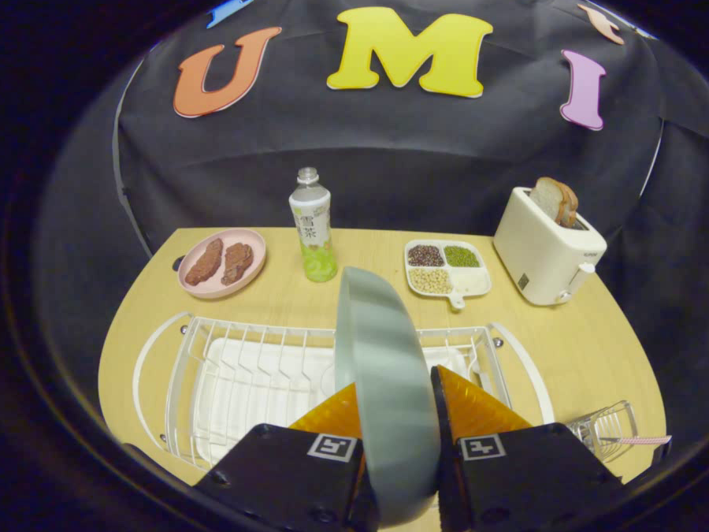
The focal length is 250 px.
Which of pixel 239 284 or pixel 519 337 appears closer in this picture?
pixel 519 337

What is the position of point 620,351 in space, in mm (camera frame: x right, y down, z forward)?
(485, 195, 245)

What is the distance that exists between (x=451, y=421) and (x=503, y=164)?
2.111ft

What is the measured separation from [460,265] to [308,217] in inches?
11.64

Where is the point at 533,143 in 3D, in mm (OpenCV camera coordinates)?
(420, -362, 441)

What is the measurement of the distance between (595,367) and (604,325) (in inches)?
5.19

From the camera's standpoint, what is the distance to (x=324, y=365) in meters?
0.327

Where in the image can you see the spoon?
[640, 440]

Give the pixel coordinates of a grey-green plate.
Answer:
[385, 381]

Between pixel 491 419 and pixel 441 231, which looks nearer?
pixel 491 419

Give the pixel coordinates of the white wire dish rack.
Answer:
[250, 365]

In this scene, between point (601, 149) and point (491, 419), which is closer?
point (491, 419)

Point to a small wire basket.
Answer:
(605,428)

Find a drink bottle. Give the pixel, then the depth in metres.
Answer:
(313, 227), 0.386 metres

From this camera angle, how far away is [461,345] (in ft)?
1.095

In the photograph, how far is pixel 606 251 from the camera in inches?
22.90

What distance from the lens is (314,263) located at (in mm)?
435

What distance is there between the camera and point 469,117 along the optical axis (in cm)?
43.2

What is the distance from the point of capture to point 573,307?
0.356 m

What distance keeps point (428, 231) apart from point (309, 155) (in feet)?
1.250

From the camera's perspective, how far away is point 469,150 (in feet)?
1.609

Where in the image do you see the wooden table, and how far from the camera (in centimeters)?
(581, 349), 27.8 centimeters

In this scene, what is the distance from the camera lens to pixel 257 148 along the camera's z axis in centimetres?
51.8
